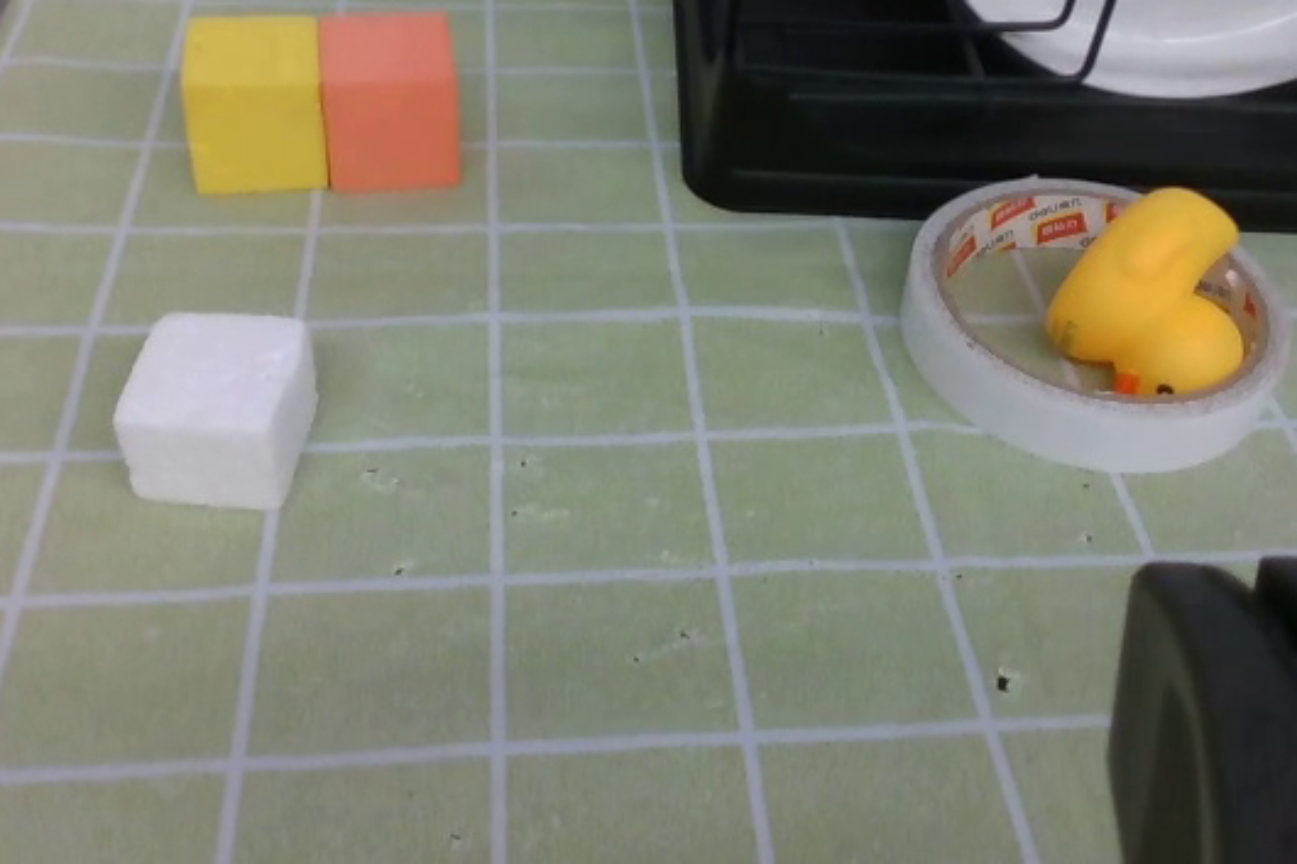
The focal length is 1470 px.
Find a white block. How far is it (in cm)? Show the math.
Location: (219, 405)
Edges: (119, 403), (314, 416)
Size in the image = sqrt((314 - 119)**2 + (416 - 403)**2) = 195 px
Physical size ~ 4.4 cm
Distance from the camera = focal length * physical size / size in the image = 1470 * 4.4 / 195 = 33.2 cm
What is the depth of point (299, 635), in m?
0.315
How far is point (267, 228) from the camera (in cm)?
42.0
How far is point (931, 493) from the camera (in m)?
0.360
